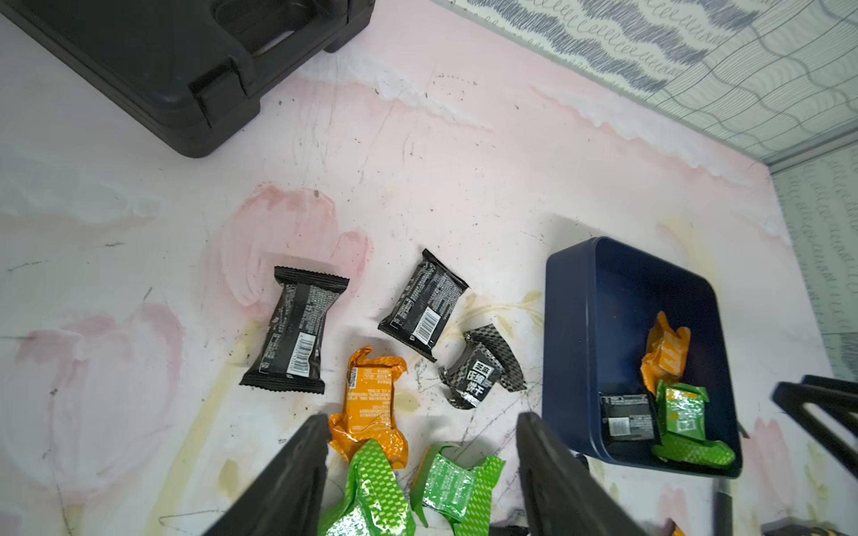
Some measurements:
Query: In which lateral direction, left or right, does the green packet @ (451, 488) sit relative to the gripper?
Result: Right.
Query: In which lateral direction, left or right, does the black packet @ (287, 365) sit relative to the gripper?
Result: Left.
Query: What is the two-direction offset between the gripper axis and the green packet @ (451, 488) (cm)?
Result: 2.1 cm right and 15.3 cm down.
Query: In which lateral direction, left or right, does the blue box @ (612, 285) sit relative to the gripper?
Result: Right.
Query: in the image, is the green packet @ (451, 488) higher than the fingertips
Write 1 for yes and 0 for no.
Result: 0.
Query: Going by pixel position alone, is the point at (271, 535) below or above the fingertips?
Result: Below.
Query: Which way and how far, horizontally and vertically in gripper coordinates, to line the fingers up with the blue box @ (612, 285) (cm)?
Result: 22.8 cm right and 9.9 cm down.
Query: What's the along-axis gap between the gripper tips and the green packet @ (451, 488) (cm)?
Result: 6.5 cm.
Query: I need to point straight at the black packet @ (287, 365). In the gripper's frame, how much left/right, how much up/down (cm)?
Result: 9.1 cm left and 6.2 cm down.
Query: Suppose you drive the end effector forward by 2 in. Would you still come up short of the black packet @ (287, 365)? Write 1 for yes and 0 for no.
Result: 1
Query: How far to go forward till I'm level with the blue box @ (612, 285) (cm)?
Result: 24.6 cm.
